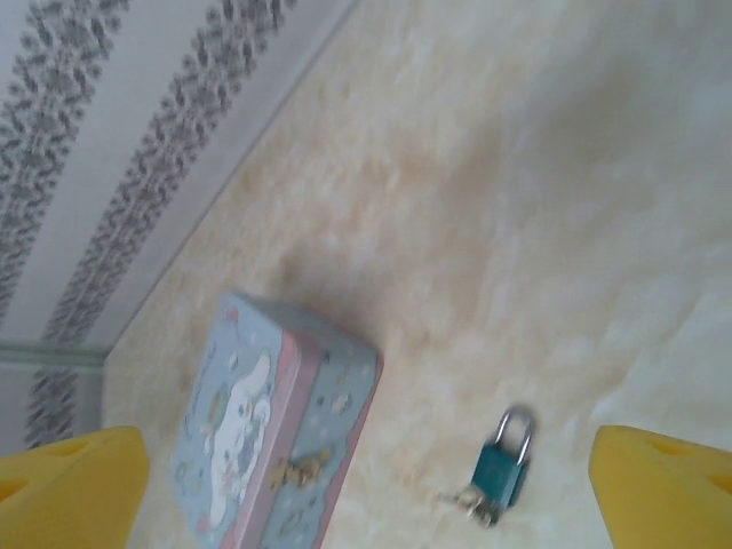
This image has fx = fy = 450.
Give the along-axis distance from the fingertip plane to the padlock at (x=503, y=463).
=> 10.0 cm
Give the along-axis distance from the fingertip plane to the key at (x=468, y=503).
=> 10.4 cm
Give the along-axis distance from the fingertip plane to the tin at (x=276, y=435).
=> 13.7 cm
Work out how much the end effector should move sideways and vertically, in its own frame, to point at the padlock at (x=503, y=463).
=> Right by 7.2 cm; down by 11.6 cm
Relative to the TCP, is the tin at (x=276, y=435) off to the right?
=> No
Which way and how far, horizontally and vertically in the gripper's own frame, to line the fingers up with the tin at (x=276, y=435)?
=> Left by 5.5 cm; down by 13.3 cm
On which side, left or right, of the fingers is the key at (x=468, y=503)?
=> Right
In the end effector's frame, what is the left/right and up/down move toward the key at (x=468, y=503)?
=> Right by 5.8 cm; down by 15.2 cm
